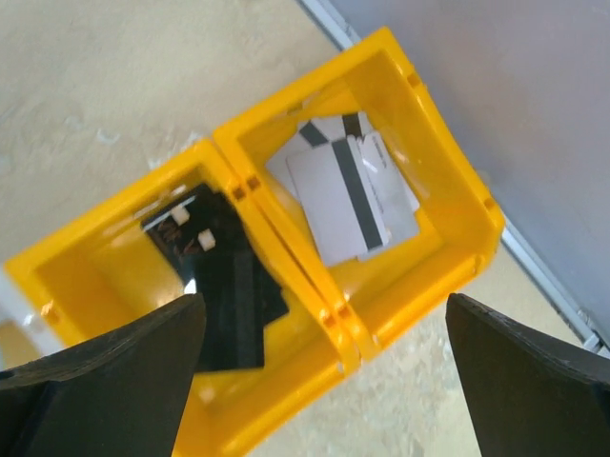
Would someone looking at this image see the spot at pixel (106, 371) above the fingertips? No.
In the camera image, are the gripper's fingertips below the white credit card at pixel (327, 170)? Yes.
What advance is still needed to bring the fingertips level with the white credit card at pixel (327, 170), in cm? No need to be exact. Approx. 17 centimeters.
